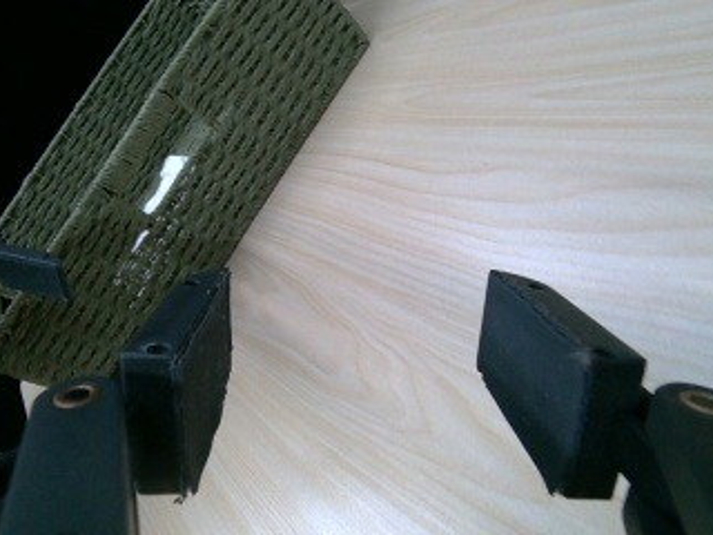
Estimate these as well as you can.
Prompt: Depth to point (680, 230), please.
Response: About 0.203 m.

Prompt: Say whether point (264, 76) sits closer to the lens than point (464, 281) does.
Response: no

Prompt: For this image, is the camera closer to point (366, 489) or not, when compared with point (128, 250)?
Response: yes

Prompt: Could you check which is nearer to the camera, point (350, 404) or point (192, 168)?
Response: Going with point (350, 404).

